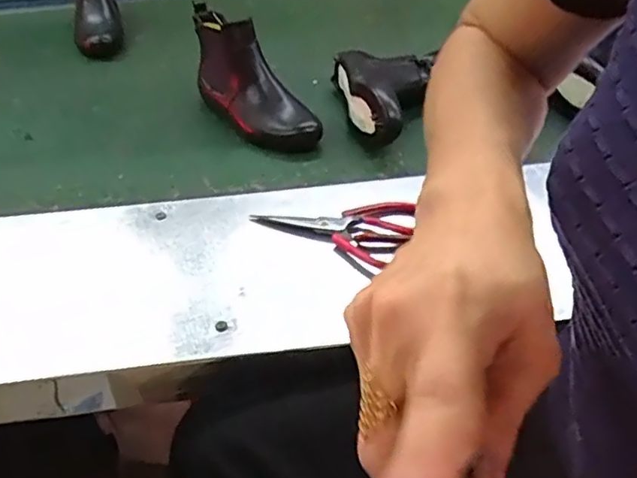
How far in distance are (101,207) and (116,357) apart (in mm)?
183

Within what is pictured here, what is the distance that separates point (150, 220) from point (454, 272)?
1.681ft

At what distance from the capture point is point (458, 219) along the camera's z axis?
23.6cm

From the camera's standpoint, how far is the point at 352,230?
24.77 inches

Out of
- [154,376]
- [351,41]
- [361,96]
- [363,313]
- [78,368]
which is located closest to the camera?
[363,313]

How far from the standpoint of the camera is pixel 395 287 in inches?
8.03

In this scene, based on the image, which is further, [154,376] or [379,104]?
[379,104]

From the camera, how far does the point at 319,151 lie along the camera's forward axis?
2.647ft

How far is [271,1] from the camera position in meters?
1.17

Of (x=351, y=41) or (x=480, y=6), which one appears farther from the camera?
(x=351, y=41)

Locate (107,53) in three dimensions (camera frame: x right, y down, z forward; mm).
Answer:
(-372, -327, 1046)

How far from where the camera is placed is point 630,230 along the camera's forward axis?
0.21m

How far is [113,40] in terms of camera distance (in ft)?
3.38

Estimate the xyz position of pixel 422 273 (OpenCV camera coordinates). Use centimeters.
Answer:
(3.6, 1.2, 20.6)

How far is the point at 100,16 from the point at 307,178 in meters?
0.54

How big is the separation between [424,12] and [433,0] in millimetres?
39

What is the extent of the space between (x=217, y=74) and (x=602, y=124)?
680 millimetres

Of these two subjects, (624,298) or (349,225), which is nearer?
(624,298)

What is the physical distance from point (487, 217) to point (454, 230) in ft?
0.05

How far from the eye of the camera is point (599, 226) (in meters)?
0.22

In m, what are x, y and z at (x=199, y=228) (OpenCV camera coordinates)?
(-0.130, -0.012, 0.643)

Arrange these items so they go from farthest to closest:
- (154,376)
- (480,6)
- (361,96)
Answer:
(361,96), (154,376), (480,6)

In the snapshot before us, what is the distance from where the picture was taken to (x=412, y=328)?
0.19 metres
